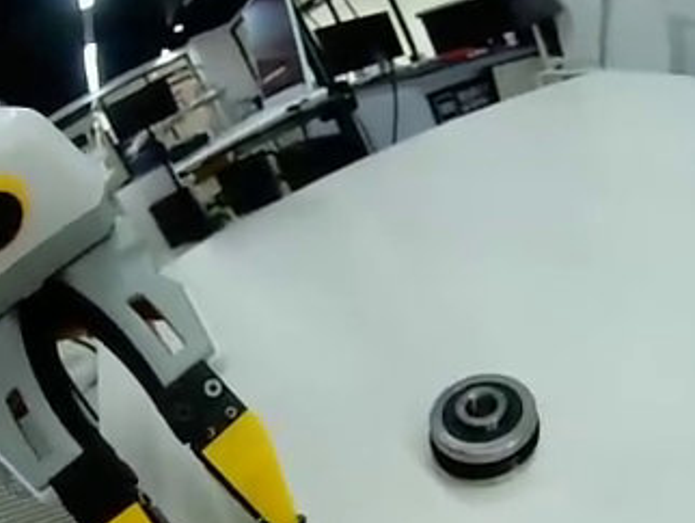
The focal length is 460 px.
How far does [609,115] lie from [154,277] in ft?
2.074

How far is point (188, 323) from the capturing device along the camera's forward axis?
0.460ft

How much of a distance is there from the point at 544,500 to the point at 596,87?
34.12 inches

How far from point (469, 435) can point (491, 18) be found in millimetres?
2746

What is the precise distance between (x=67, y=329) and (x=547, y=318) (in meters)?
0.227

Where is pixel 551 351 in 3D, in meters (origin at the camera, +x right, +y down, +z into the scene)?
(0.098, 0.038, 0.200)

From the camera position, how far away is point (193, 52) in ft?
13.450

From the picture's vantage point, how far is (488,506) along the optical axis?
0.457ft

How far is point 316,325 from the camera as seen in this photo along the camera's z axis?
0.949 ft

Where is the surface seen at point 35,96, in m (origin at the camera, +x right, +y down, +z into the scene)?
(-2.849, -1.777, 3.463)

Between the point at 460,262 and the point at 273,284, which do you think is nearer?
the point at 460,262

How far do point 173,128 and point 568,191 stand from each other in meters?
3.643

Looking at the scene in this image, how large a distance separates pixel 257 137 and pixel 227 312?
40.3cm

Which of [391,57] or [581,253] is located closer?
[581,253]

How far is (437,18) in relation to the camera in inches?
104.81

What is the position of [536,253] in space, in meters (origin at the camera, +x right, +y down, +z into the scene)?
(0.123, -0.009, 0.282)

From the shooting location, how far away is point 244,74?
4.279 metres

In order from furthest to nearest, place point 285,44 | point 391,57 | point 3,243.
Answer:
point 391,57 > point 285,44 > point 3,243

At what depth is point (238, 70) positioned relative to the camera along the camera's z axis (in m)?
4.251

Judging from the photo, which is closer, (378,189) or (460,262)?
(460,262)

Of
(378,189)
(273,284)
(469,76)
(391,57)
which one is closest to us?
(273,284)

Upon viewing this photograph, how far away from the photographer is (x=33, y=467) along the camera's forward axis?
0.343ft

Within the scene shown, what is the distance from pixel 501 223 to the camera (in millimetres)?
338
